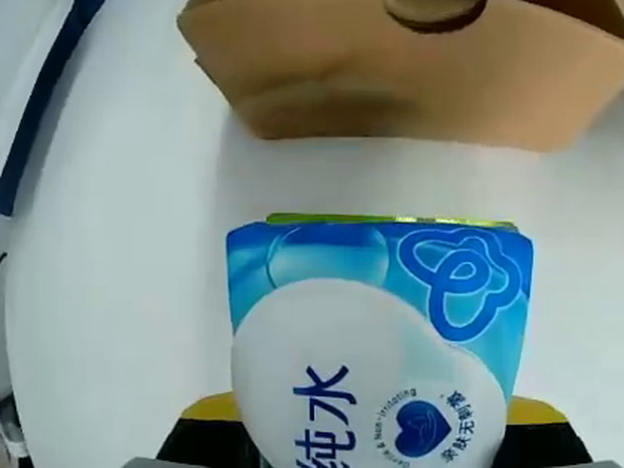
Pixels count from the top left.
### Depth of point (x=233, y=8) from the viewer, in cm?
7.2 centimetres.

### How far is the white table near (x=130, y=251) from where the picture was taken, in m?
0.172 metres.

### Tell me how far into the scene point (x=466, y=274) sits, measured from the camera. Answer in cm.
6.4 centimetres.

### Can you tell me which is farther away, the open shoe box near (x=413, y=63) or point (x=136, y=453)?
Point (x=136, y=453).

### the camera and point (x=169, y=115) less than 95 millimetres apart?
No.

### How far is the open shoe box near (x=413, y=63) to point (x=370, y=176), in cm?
6.6 centimetres.

